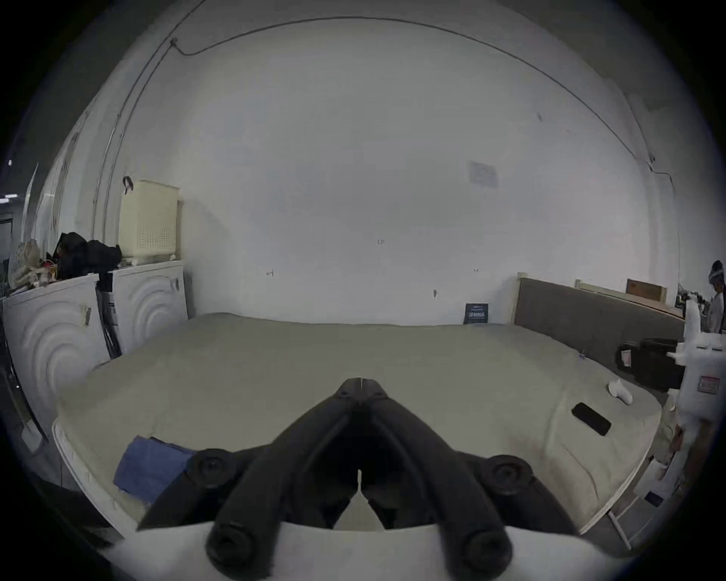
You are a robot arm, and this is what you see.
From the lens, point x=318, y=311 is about 124.4 centimeters away.
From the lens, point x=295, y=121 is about 103.5 centimeters away.
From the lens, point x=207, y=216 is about 111.9 centimeters away.
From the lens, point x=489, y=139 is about 108.2 centimeters away.
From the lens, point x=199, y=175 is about 106.0 centimeters away.
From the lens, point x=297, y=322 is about 116.4 centimeters away.
